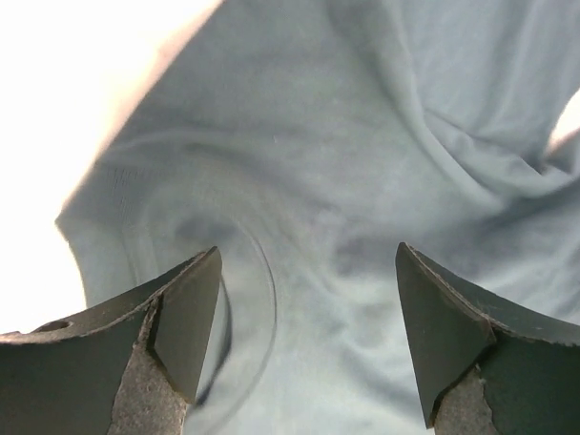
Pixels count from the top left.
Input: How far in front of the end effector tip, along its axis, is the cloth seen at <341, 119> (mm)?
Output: Roughly 73 millimeters
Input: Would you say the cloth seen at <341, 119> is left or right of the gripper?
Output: Right
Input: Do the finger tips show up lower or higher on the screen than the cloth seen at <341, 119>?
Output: Lower
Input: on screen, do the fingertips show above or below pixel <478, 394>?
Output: Above
